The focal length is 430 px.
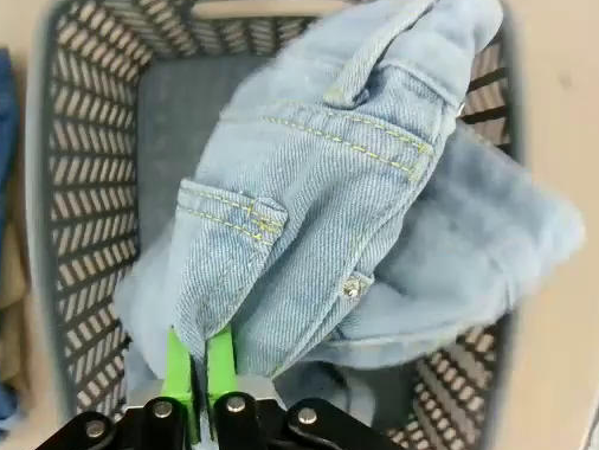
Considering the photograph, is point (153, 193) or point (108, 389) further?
point (153, 193)

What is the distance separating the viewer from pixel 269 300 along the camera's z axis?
0.437 ft

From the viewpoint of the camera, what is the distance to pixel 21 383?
0.30 metres

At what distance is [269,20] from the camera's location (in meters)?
0.21

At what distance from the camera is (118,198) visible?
0.837 ft

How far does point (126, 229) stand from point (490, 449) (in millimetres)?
253

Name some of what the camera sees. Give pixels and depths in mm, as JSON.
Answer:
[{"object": "pale shorts", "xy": [345, 214], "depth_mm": 127}]

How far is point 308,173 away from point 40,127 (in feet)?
0.43

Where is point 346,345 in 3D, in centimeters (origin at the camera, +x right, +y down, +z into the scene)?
(1.7, 4.4, 15.3)

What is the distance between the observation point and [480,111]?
0.644 ft

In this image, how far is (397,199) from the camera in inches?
4.89

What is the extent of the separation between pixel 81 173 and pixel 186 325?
12.9 centimetres

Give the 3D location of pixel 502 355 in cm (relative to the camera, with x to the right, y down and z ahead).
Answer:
(9.4, 5.9, 17.5)

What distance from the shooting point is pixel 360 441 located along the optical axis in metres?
0.09

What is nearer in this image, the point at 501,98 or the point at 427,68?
the point at 427,68

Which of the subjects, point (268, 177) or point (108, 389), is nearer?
point (268, 177)

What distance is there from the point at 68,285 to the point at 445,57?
0.19 m

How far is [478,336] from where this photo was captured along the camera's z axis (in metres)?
0.20
